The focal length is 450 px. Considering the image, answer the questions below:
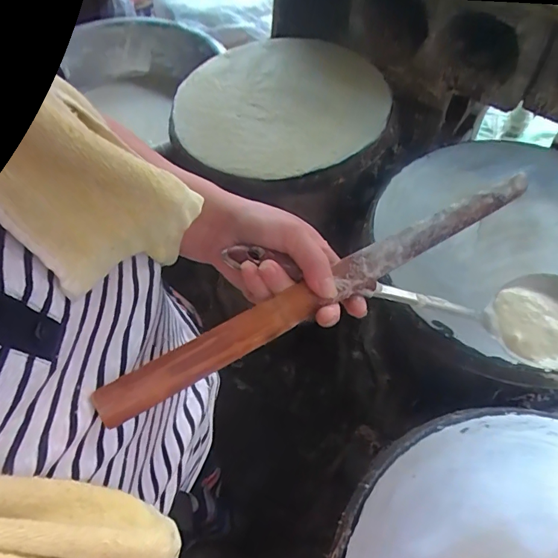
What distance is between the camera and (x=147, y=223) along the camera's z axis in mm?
272

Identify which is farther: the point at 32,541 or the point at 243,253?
the point at 243,253

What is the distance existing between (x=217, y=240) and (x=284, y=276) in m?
0.06

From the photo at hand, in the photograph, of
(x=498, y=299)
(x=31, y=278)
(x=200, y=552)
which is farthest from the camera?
(x=200, y=552)

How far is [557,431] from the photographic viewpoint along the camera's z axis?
1.569ft

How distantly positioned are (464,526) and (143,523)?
1.054ft

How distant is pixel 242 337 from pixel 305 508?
1075 mm

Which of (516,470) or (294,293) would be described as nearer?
(294,293)

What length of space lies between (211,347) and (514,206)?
516mm

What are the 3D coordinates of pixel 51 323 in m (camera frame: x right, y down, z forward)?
(-0.119, 0.023, 0.238)

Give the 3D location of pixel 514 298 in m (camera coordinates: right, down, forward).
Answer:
(0.222, 0.018, 0.429)

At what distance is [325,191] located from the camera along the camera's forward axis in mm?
718

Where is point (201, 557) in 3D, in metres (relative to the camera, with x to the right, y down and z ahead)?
(-0.201, 0.721, 1.178)

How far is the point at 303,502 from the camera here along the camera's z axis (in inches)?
48.24

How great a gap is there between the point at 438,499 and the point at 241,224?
0.34m

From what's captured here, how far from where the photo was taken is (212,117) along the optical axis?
0.77 metres

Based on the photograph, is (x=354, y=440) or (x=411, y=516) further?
(x=354, y=440)

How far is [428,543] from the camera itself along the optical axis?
430 millimetres

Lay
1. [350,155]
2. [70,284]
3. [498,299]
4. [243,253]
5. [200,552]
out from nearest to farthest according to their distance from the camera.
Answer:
[70,284] < [243,253] < [498,299] < [350,155] < [200,552]

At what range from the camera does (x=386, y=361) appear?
2.459ft

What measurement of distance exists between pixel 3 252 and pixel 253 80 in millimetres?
710

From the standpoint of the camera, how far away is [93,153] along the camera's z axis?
0.733 feet

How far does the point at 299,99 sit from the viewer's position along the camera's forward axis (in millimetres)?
780
